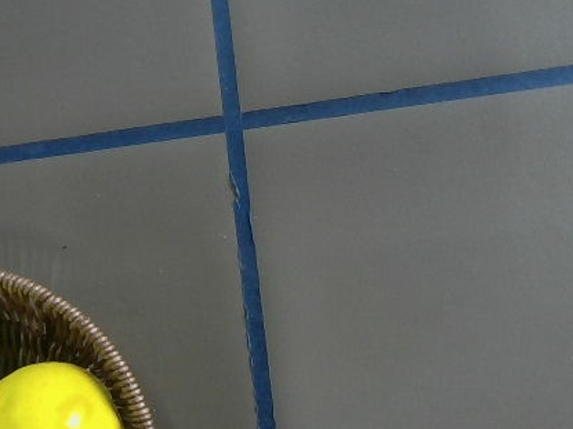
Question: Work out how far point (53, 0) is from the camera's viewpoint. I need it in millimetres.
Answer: About 384 millimetres.

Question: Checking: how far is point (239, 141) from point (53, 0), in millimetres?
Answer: I get 142 millimetres.

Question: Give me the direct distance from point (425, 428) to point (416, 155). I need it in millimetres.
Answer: Close to 153 millimetres.

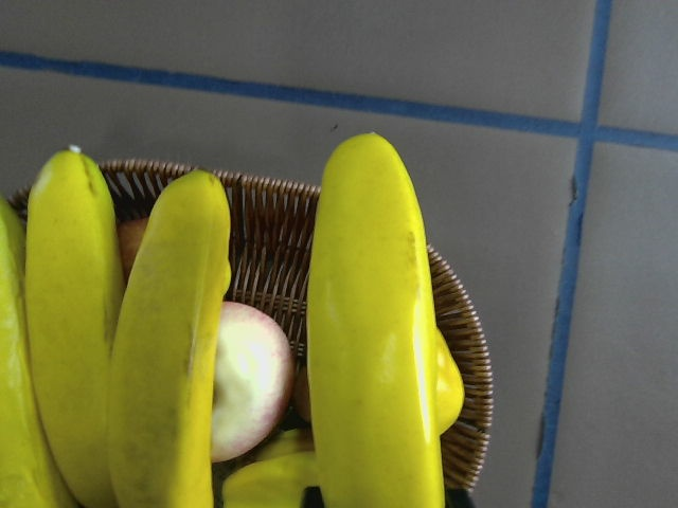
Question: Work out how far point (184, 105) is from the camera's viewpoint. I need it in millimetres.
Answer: About 313 millimetres.

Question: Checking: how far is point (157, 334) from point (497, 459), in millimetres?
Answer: I get 223 millimetres.

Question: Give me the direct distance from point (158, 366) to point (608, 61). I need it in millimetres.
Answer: Close to 317 millimetres.

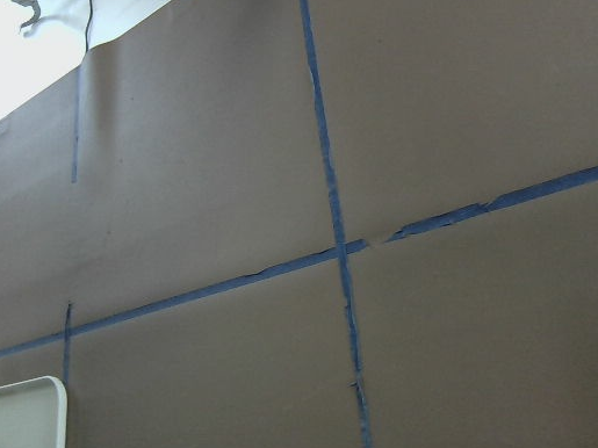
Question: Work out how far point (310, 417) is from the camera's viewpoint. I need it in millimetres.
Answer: About 453 millimetres.

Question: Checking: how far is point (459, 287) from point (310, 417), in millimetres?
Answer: I get 167 millimetres.

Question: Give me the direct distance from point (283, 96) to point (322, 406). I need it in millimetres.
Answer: Close to 303 millimetres.

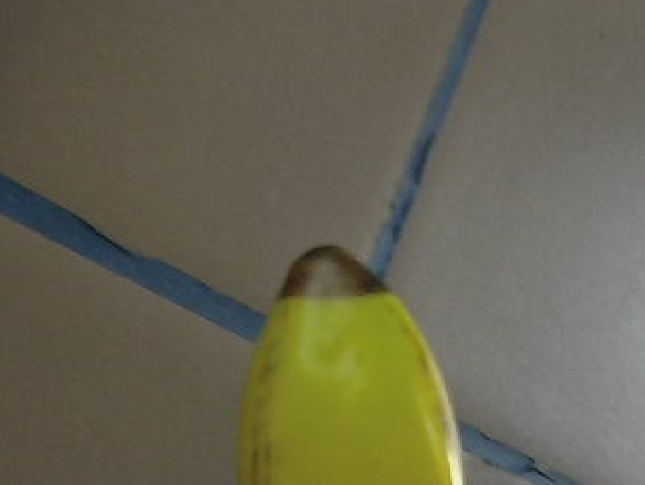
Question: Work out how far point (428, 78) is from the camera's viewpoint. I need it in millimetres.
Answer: About 353 millimetres.

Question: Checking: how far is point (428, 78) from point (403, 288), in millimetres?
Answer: I get 85 millimetres.

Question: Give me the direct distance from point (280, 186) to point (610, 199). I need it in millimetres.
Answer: Close to 201 millimetres.

